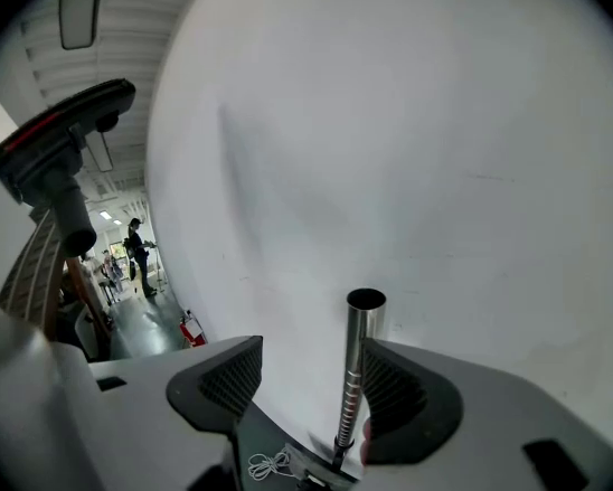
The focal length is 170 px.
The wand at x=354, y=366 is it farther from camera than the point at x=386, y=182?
Yep
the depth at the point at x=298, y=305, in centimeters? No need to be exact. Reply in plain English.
The distance between the lens and the point at x=298, y=305 is 20 centimeters.
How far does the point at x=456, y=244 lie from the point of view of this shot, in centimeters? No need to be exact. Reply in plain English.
The distance between the lens and the point at x=456, y=244 is 8 centimeters.
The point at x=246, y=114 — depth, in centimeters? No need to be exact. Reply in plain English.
In this image, the depth of the point at x=246, y=114 is roughly 17 centimeters.
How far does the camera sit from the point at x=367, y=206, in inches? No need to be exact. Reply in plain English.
The point at x=367, y=206 appears at a camera distance of 5 inches.
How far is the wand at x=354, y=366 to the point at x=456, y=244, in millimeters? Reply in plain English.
In the real scene, the wand at x=354, y=366 and the point at x=456, y=244 are separated by 131 millimeters, point to point.
